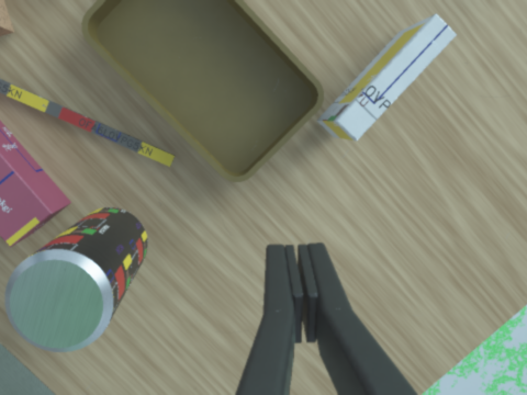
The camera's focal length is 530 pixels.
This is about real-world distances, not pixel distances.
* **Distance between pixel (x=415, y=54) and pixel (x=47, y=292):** 24.2 centimetres
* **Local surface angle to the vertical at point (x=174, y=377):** 90°
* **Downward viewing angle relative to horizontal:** 80°
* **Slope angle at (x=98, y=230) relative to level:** 90°
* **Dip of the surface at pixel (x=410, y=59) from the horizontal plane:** 0°
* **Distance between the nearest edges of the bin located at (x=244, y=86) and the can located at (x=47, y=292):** 6.7 centimetres
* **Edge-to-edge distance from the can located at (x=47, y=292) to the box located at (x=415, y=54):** 14.6 centimetres
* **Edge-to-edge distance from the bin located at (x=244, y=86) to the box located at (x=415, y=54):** 0.7 centimetres
